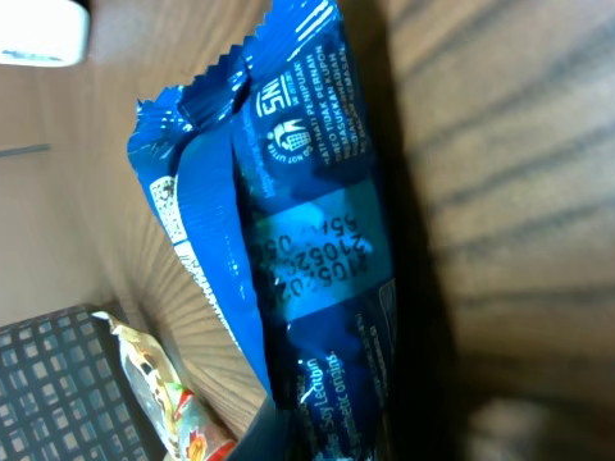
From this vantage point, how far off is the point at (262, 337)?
From the lens, the point at (262, 337) is about 0.065 m away.
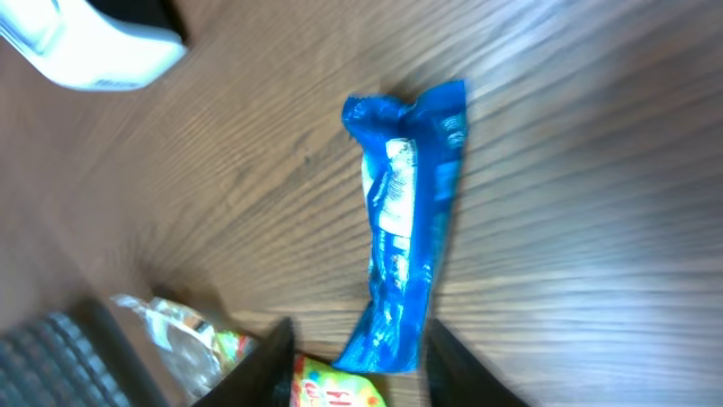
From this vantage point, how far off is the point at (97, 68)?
From the lens, the point at (97, 68) is about 0.233 m away.
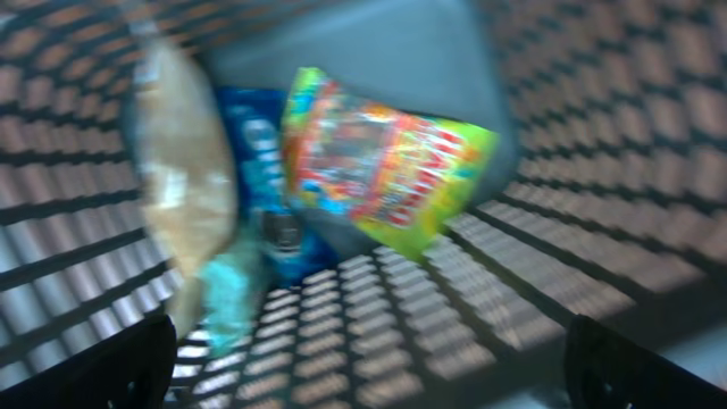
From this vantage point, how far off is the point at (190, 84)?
From the lens, the point at (190, 84) is about 0.262 m away.
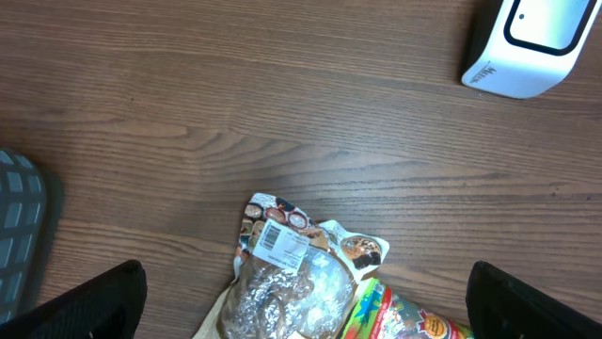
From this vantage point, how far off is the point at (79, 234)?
From the lens, the point at (79, 234) is about 0.339 m away.
